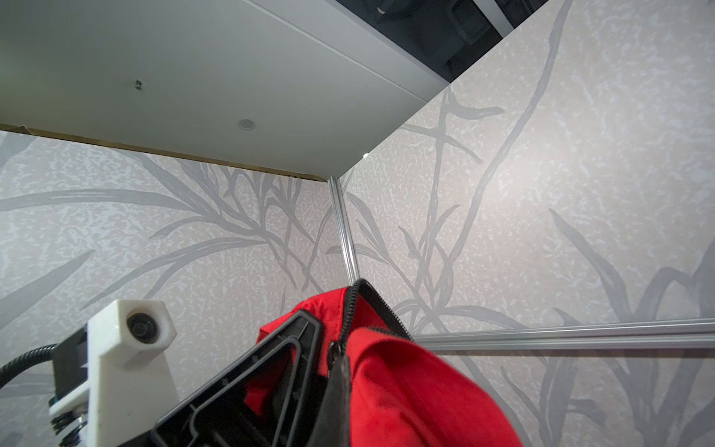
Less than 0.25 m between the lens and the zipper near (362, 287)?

yes

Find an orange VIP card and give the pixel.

I can't answer that: there isn't an orange VIP card in the photo.

